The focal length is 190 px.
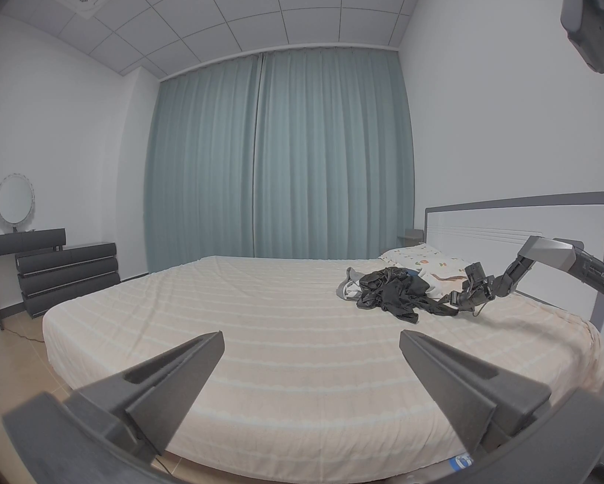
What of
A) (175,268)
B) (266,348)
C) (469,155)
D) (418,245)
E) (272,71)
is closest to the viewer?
(266,348)

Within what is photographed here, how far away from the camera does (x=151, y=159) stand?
6.917 feet

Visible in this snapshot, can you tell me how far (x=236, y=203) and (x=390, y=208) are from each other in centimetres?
165.1

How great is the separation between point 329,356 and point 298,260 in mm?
1211

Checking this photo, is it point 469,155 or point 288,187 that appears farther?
point 288,187

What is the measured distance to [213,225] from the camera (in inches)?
82.38

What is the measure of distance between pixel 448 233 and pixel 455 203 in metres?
0.23

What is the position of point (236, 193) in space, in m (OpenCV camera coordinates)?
(-0.715, -0.528, 2.016)

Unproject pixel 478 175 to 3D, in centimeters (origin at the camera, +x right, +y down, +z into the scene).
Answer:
(105.9, -40.1, 84.8)

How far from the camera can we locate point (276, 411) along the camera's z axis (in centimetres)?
27.3

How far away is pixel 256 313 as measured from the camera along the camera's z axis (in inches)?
25.92

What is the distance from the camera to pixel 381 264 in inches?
52.79

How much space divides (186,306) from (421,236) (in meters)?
1.84

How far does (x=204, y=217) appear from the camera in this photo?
2096 millimetres

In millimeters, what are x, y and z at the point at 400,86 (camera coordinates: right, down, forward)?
(1116, -1793, 1670)

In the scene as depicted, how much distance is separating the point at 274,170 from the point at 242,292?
4.807ft

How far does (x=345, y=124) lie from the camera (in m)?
1.81

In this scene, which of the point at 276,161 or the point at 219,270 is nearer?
the point at 219,270

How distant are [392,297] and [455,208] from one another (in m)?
0.94

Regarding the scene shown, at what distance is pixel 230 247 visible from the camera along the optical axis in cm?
209.5

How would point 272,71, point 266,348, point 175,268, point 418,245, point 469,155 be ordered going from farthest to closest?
point 272,71 > point 418,245 > point 175,268 > point 469,155 > point 266,348

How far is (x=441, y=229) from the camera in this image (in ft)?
4.18

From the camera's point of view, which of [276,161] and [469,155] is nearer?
[469,155]
